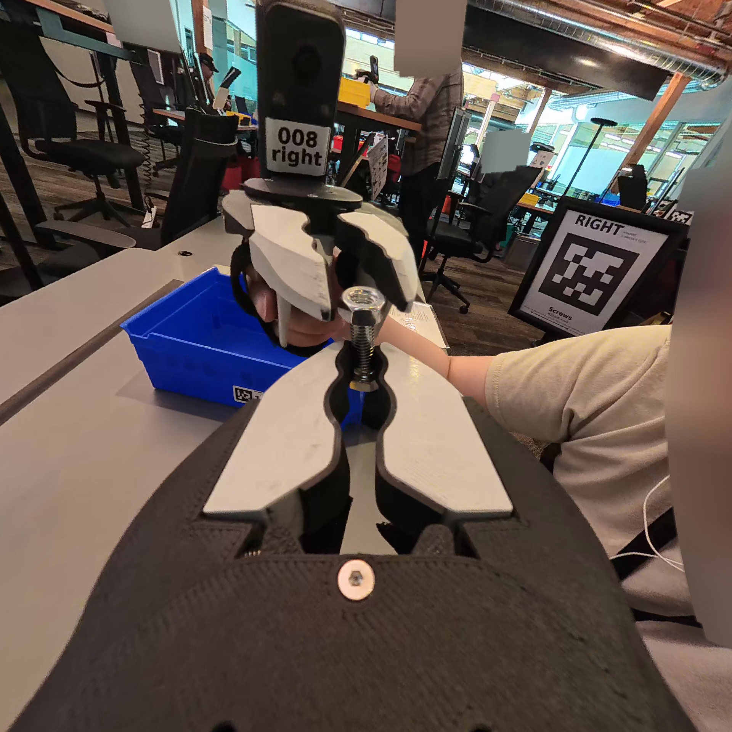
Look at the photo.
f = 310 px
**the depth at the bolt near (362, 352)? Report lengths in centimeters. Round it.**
About 12 centimeters

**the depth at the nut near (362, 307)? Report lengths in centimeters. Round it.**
About 11 centimeters

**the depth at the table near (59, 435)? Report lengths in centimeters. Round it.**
About 34 centimeters

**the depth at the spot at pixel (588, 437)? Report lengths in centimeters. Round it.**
About 32 centimeters

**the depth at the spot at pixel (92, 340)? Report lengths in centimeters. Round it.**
About 46 centimeters

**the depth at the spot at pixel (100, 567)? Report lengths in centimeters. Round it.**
About 26 centimeters

